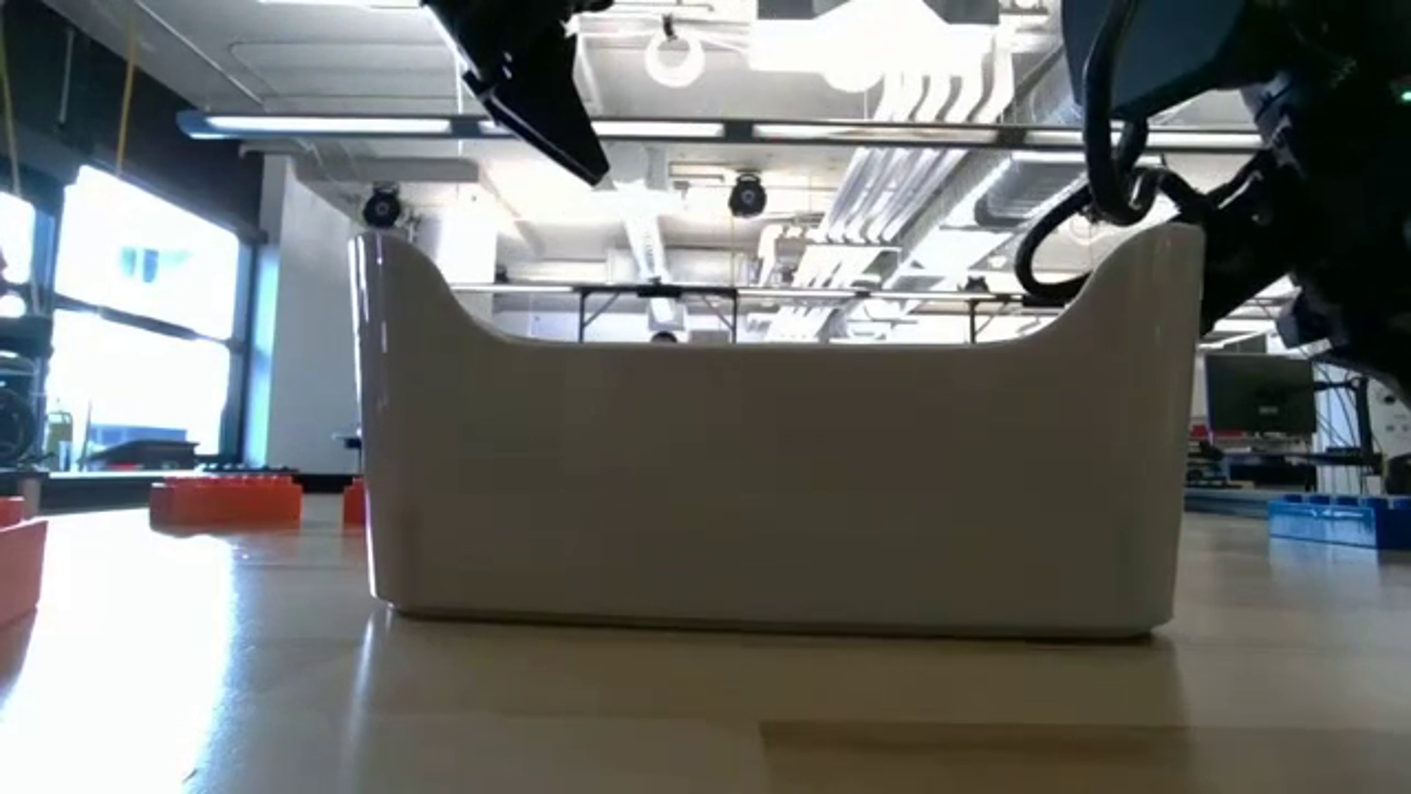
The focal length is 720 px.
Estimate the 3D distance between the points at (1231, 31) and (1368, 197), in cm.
7.6
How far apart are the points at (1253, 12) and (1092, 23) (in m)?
0.044
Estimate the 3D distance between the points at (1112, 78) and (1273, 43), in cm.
4.4
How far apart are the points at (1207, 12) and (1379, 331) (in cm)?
15.9
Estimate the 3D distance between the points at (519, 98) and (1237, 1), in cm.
33.8
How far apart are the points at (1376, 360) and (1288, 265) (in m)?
0.070
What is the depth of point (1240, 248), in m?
0.234
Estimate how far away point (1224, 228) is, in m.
0.237
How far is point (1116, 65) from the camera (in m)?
0.231
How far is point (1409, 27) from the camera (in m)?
0.230
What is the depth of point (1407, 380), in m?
0.266
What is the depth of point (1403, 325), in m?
0.219
